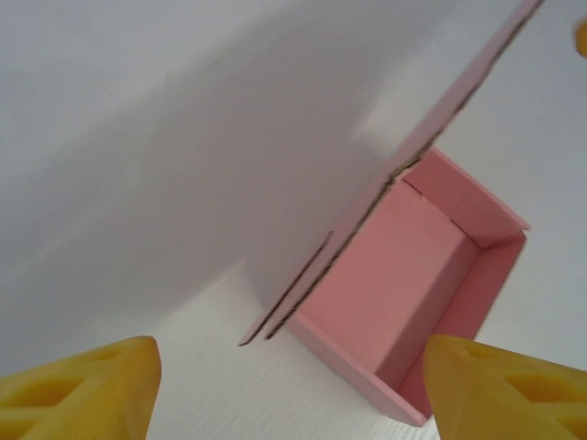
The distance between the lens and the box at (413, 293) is 25.1 cm.
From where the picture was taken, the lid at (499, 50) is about 34.8 cm away.
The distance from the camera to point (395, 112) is 30.0 cm.
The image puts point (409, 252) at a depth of 26.1 cm.
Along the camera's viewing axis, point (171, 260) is 22.6 cm out.
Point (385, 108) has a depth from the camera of 29.9 cm.
